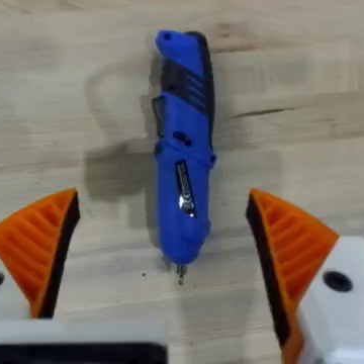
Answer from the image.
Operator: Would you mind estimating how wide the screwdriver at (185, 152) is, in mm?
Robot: 52 mm
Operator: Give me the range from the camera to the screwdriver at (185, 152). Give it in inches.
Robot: 12.4 in
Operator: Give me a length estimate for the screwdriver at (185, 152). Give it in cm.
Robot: 20.3 cm
